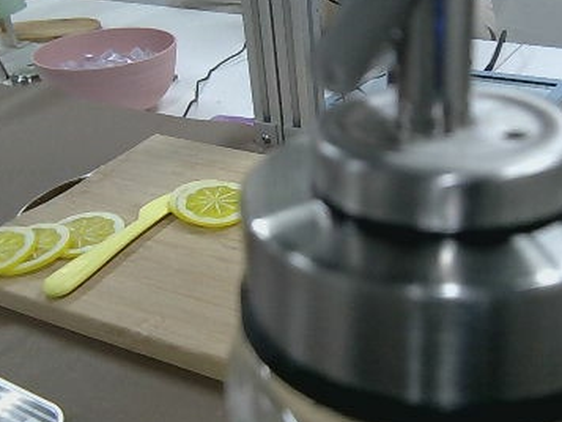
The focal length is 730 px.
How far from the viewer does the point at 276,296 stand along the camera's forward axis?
9.36 inches

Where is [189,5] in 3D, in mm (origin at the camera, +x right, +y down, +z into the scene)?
(-201, -458, 1660)

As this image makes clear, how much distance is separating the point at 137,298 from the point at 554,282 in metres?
0.309

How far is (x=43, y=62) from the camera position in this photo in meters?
1.058

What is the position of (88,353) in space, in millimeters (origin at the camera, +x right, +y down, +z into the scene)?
(-115, 87, 459)

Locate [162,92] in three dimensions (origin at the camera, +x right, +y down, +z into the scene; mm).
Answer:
(-166, -169, 1065)

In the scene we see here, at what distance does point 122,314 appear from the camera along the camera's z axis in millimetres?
463

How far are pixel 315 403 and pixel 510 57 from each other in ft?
3.403

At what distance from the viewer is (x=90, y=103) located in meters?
0.833

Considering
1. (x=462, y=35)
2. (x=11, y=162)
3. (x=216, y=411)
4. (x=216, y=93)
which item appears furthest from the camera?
(x=216, y=93)

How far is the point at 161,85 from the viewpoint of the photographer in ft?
3.449

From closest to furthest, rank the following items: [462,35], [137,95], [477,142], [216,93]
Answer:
1. [462,35]
2. [477,142]
3. [137,95]
4. [216,93]

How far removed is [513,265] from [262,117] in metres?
0.471

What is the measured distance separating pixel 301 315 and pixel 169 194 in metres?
0.368

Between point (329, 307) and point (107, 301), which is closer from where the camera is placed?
point (329, 307)

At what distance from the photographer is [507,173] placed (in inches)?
8.84

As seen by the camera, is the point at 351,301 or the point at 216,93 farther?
the point at 216,93

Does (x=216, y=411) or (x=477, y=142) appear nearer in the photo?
(x=477, y=142)

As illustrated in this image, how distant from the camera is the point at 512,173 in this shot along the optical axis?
0.226m

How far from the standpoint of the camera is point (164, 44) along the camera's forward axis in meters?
1.101

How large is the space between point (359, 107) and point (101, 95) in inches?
31.20

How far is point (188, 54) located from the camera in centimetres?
132.8

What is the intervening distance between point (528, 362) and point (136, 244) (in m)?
0.356
